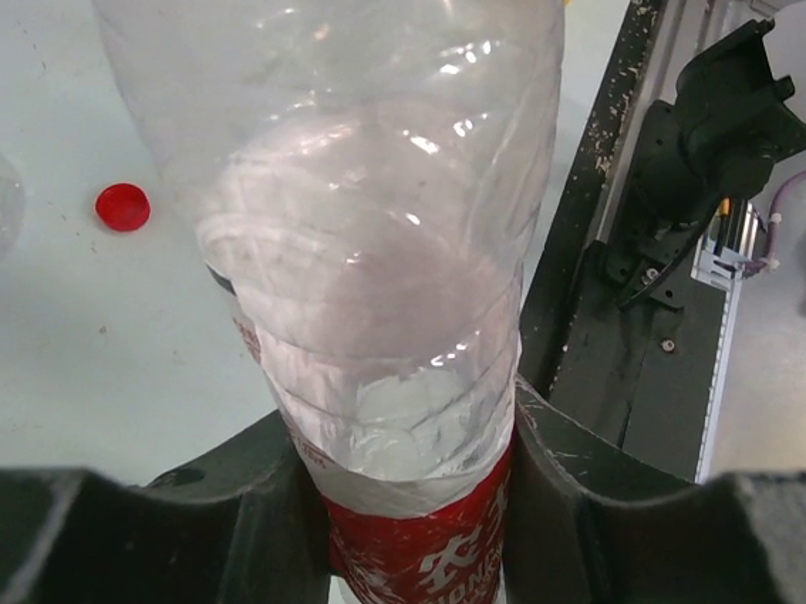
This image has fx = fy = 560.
To line the gripper up with the red cap @ (x=122, y=208) along the image's horizontal axis, should it move left or right? -> Left.
Keeping the red cap @ (x=122, y=208) where it is, which way must the label @ (x=422, y=559) be moved to reach it, right or left? -> Left.
Tell me whether the label @ (x=422, y=559) has to head closer to the camera or farther from the camera to reach the red cap @ (x=122, y=208). -> Farther.
With respect to the picture, does the label @ (x=422, y=559) head down or up to reach the red cap @ (x=122, y=208)? -> Up.
